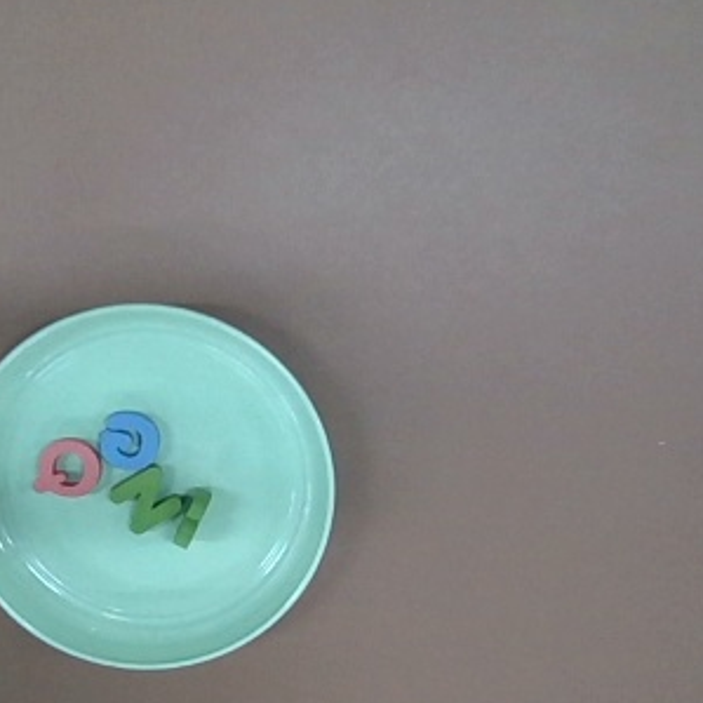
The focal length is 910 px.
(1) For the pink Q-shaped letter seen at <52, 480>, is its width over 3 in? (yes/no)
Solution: no
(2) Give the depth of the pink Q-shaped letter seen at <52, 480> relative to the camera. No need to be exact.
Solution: 49 cm
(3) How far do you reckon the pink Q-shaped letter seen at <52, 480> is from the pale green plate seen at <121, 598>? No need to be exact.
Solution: 8 cm
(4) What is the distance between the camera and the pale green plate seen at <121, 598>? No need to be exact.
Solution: 51 cm
